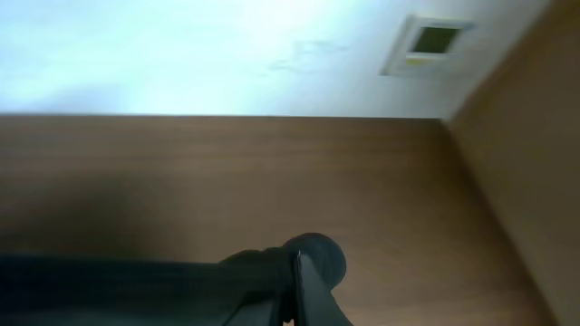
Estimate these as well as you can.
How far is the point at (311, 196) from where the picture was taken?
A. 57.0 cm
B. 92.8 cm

A

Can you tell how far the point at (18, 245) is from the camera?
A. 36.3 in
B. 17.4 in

B

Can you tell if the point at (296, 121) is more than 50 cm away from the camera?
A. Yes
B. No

A

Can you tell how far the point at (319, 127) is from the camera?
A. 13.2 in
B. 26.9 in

B

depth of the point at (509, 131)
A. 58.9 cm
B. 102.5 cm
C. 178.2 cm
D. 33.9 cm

A

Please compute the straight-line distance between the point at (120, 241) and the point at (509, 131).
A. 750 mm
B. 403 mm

A

